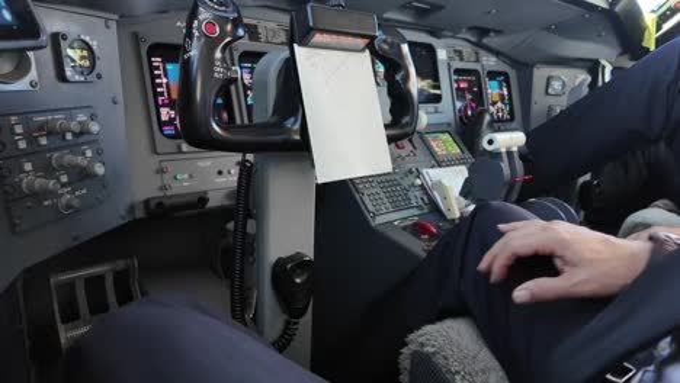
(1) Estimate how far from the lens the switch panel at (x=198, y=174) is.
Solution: 49.7 inches.
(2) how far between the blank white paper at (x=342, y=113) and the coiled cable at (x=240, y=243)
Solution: 11.7 inches.
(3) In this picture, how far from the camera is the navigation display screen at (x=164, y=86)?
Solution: 48.4 inches.
